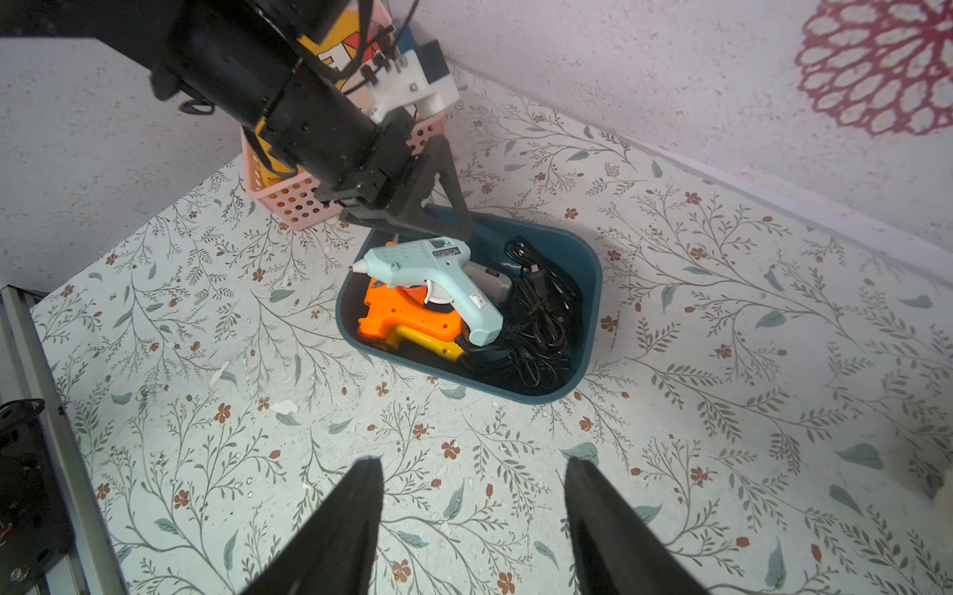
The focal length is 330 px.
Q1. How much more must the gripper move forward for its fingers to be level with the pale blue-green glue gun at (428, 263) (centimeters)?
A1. 22 centimeters

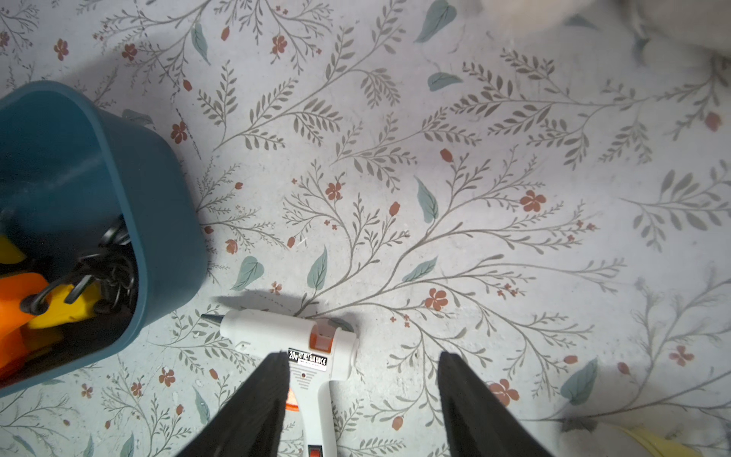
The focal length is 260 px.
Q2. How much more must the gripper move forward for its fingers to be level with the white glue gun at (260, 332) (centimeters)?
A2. 7 centimeters

